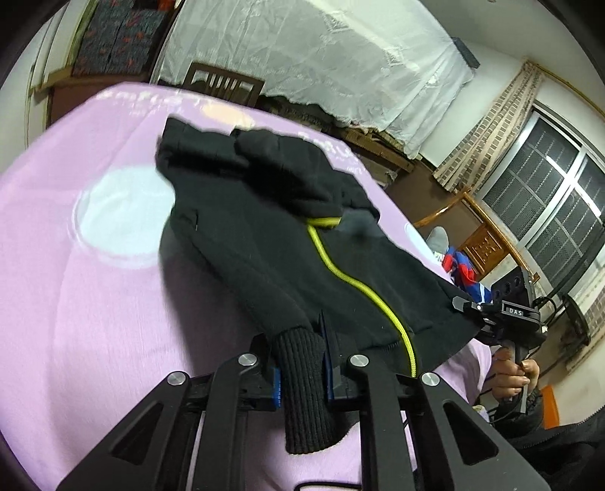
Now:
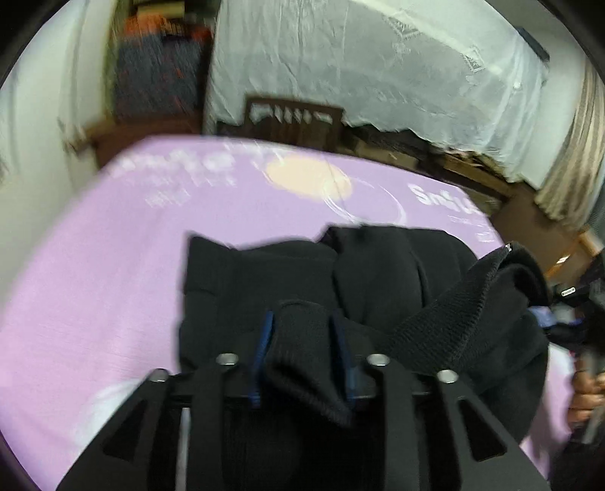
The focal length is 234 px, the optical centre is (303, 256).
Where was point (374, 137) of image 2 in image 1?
[287, 108]
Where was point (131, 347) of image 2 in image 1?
[132, 155]
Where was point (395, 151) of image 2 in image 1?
[304, 121]
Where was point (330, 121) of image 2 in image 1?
[250, 90]
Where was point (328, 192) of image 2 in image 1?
[239, 124]
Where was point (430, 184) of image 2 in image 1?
[319, 136]
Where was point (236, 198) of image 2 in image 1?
[185, 117]
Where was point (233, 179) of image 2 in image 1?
[182, 110]
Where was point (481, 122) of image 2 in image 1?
[387, 106]
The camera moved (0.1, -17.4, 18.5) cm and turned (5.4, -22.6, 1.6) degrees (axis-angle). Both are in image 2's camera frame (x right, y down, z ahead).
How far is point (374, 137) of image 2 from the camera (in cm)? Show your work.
Match in image 1: (287, 108)
Lens distortion: too large to triangulate
Depth ≈ 99.0 cm
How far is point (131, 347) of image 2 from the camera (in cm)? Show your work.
Match in image 1: (132, 155)
Lens distortion: too large to triangulate
Depth ≈ 12.8 cm
